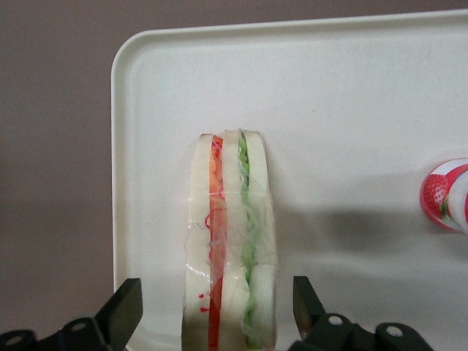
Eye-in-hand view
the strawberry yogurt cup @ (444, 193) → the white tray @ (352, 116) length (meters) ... 0.072
